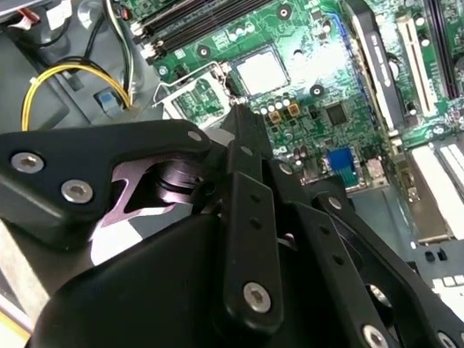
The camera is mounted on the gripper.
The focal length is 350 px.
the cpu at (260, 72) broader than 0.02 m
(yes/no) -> yes
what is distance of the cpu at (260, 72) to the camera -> about 0.304 m
